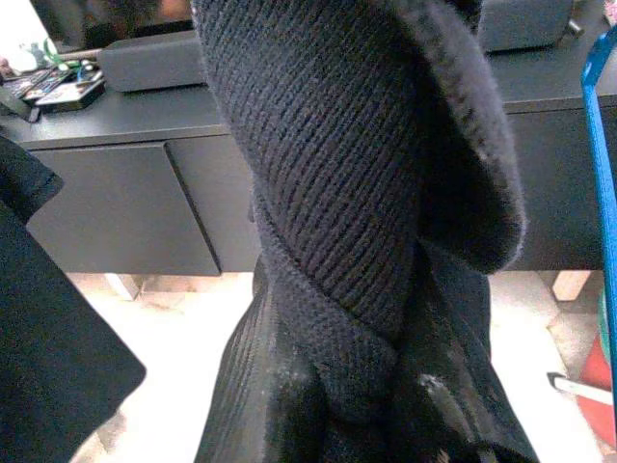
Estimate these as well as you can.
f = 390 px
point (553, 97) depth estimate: 489 mm
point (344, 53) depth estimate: 54 mm
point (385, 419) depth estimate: 61 mm
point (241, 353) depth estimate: 62 mm
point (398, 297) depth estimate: 59 mm
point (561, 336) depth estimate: 848 mm
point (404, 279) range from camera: 60 mm
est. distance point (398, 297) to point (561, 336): 974 mm
